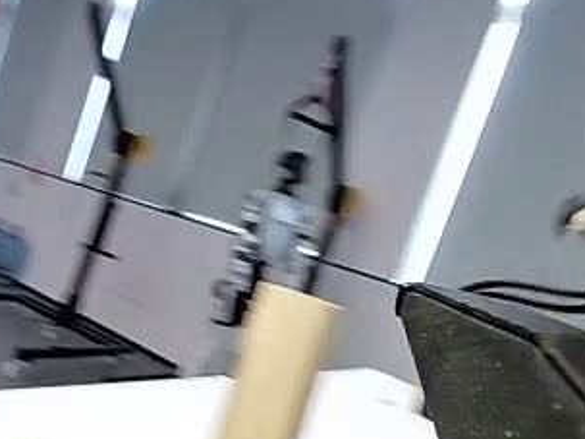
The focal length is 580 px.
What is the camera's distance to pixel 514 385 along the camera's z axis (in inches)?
2.96

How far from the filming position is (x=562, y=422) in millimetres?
68

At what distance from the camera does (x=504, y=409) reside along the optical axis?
0.251ft

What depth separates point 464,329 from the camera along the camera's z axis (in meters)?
0.09
